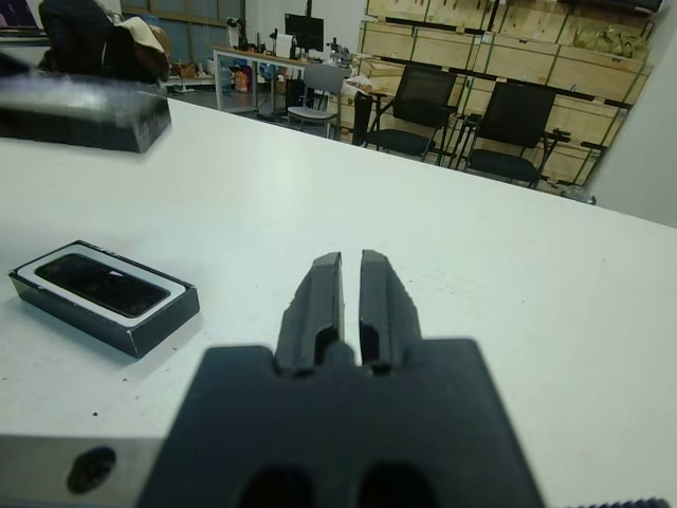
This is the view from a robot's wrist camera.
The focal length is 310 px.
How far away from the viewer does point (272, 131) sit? 25.4 inches
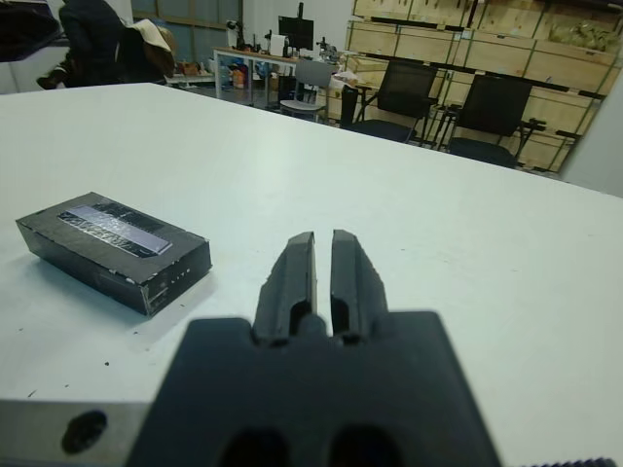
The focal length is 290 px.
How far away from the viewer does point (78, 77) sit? 72.0 inches
